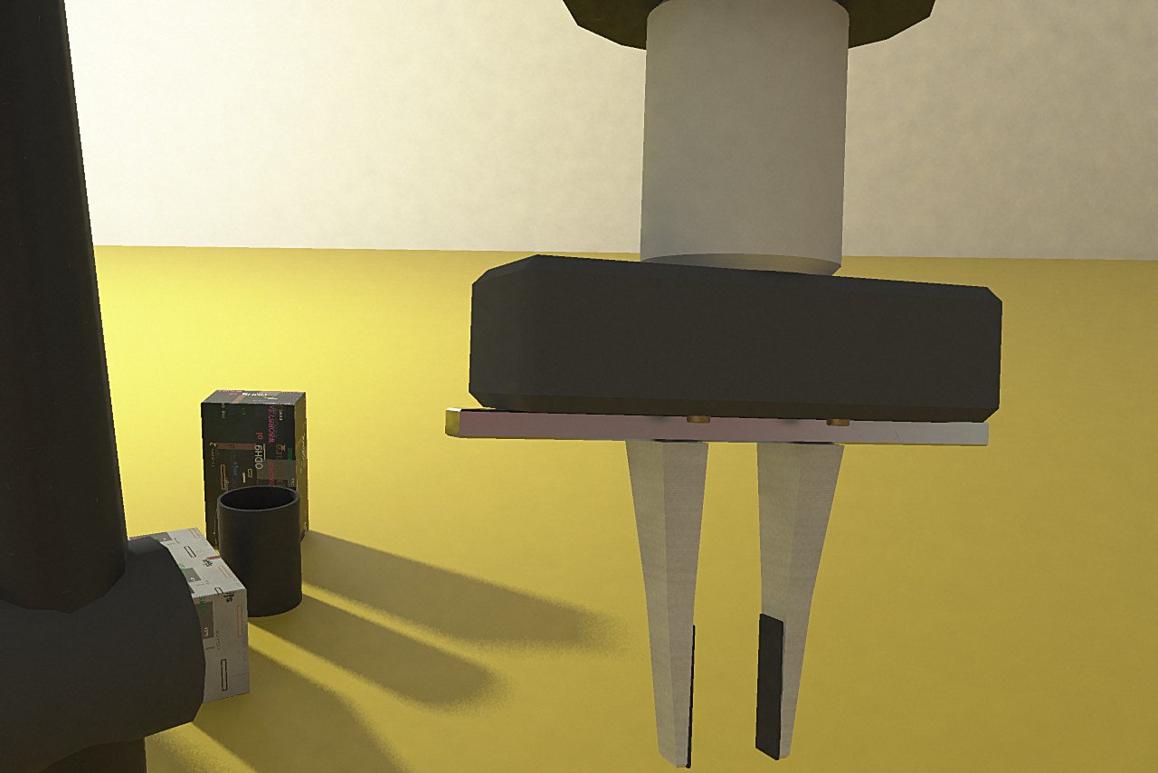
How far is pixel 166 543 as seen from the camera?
3.527 ft

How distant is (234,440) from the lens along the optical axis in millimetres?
1301

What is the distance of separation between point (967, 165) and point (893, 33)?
434.1cm

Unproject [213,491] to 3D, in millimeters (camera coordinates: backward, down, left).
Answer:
(-1314, 116, 407)

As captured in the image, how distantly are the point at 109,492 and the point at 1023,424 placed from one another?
5.553 feet

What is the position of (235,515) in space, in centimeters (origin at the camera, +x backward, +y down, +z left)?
(-112.8, 12.3, 32.9)

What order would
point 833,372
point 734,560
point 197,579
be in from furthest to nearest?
point 734,560 > point 197,579 > point 833,372

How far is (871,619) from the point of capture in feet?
3.91

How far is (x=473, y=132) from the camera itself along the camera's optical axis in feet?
13.33

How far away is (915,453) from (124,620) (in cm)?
139.3

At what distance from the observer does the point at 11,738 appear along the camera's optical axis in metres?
0.57

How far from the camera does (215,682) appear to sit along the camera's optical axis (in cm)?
98.5

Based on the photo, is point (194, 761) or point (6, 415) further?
point (194, 761)

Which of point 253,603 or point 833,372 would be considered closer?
point 833,372

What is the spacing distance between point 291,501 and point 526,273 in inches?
39.73

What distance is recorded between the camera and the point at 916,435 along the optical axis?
27.9 centimetres

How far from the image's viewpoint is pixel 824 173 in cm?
25.2
